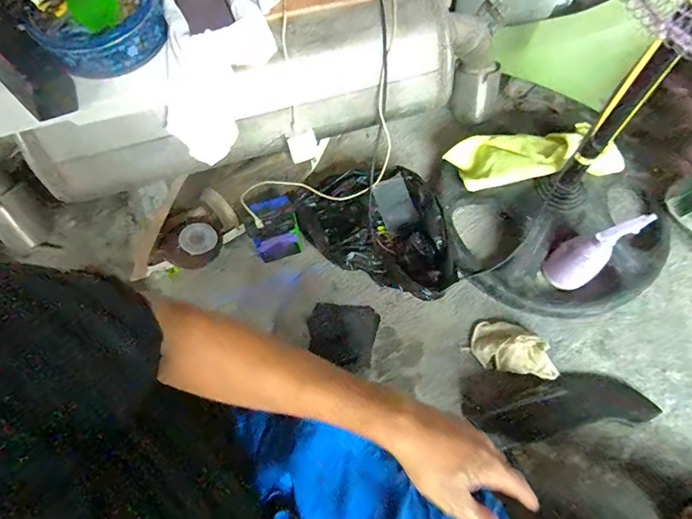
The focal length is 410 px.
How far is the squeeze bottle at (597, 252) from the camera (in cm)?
75.2
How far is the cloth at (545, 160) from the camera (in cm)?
87.3
